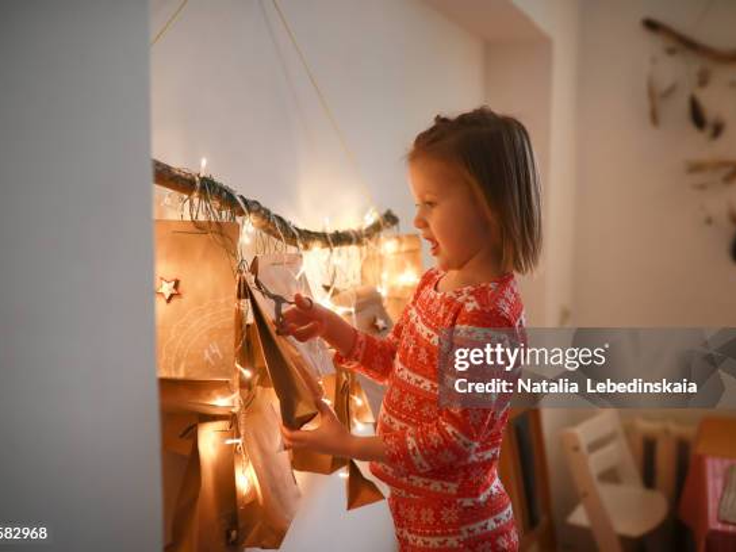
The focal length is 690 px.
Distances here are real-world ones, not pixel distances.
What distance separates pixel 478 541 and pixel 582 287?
80.4 inches

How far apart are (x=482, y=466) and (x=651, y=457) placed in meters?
1.99

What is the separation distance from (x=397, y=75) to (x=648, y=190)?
1.40 m

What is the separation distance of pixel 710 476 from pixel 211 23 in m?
1.68

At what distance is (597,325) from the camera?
285cm

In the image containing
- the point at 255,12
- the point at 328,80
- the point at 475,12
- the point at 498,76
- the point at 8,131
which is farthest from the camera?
the point at 498,76

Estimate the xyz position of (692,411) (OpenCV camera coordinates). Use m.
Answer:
(1.25, 0.52, 2.68)

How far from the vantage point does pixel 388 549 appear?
1784 mm

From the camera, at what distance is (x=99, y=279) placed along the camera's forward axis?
602mm

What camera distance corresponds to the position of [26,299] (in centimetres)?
55

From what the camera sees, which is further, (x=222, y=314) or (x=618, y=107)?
(x=618, y=107)

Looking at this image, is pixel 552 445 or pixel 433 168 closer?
pixel 433 168

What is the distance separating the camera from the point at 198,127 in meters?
1.04

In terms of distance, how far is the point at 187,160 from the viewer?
1.02 meters

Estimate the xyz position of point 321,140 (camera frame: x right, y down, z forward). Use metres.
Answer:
(-0.09, -0.27, 1.38)

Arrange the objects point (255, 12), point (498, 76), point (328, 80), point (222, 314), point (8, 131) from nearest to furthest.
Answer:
point (8, 131), point (222, 314), point (255, 12), point (328, 80), point (498, 76)

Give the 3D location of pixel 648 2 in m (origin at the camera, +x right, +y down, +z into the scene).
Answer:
(1.05, -1.02, 2.60)

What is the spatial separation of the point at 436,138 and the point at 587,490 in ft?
5.08

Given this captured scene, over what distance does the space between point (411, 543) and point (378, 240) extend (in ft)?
2.36

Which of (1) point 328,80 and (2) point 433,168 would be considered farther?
(1) point 328,80

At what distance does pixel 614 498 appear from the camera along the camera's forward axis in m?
2.41

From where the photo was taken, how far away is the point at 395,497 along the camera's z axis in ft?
3.23

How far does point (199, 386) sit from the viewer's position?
92cm
